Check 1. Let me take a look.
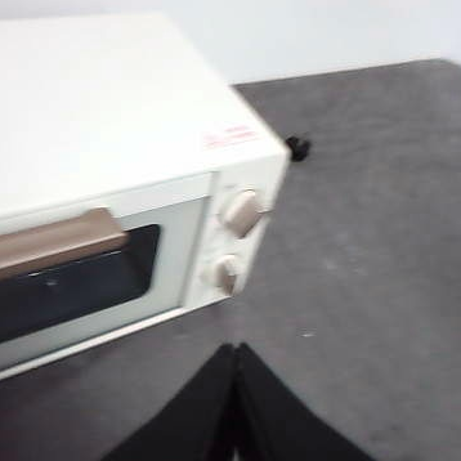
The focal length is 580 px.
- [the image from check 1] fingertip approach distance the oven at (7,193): 0.220 metres
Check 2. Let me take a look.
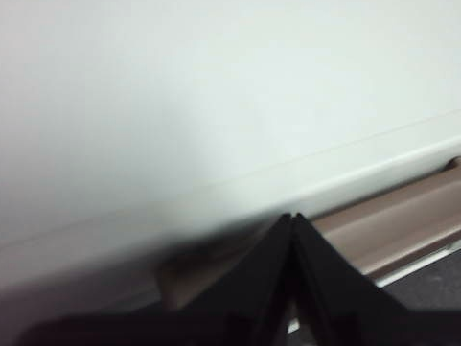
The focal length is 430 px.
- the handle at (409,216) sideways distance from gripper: 0.040 metres right
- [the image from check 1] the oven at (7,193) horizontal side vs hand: left
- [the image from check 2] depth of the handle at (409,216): 0.153 metres
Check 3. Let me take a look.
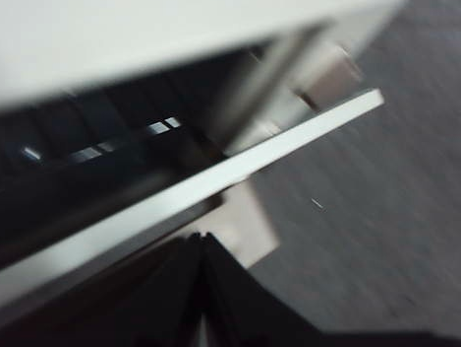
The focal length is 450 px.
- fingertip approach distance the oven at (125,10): 0.040 metres
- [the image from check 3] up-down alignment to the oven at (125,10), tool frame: 0.065 metres up
